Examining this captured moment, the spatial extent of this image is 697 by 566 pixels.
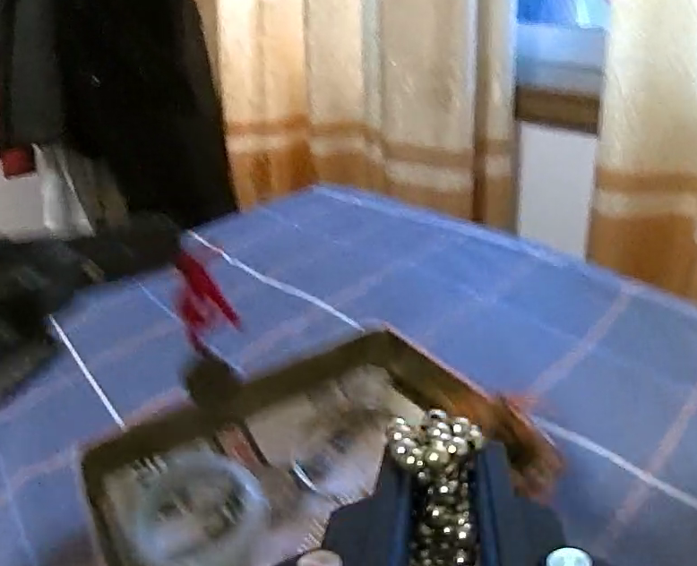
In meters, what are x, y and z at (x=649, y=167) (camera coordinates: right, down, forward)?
(0.411, -0.168, 0.668)

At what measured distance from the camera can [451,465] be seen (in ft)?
0.332

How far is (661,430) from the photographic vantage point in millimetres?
274

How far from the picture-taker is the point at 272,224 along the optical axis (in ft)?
1.961

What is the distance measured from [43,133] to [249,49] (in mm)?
459

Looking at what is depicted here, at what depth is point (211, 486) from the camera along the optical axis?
27.5 centimetres

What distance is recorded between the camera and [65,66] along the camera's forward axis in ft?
2.835

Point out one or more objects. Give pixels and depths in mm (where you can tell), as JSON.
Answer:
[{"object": "pale bangle", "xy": [193, 519]}, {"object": "open tin", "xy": [113, 452], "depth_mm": 264}, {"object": "red-tasselled pendant", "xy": [204, 327]}]

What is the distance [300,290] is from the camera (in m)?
0.460

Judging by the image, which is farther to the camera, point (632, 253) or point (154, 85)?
point (154, 85)

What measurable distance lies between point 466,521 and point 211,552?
186 mm

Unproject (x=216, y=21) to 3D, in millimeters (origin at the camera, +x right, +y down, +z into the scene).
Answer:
(-317, -591, 1127)

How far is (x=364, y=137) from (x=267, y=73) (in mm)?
262

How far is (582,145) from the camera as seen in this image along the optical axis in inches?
31.75

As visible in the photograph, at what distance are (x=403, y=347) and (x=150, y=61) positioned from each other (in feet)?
2.945

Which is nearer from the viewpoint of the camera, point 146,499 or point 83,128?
point 146,499

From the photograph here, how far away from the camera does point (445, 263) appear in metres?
0.476

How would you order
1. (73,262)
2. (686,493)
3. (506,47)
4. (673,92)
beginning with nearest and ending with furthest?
(73,262) → (686,493) → (673,92) → (506,47)
